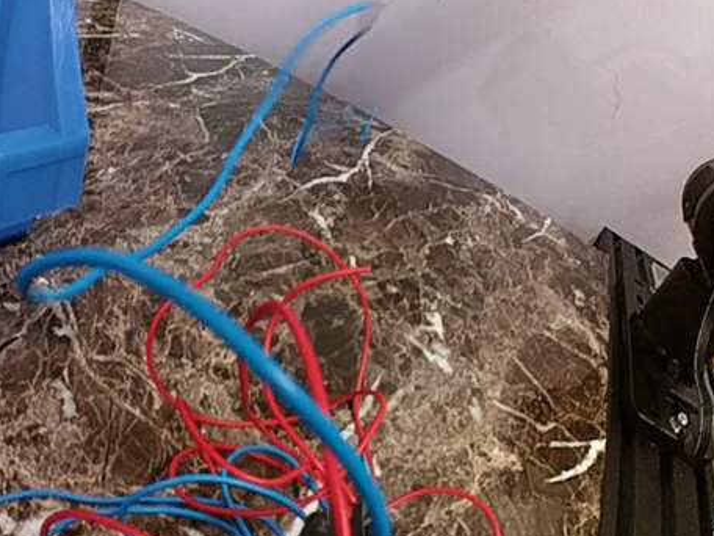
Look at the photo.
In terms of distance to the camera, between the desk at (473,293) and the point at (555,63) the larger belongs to the point at (555,63).
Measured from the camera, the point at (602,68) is 47.1 centimeters away.
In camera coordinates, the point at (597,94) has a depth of 48.4 centimeters.
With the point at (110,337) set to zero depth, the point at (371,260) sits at 11.3 centimeters.
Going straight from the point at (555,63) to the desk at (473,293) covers 30.9 centimeters.
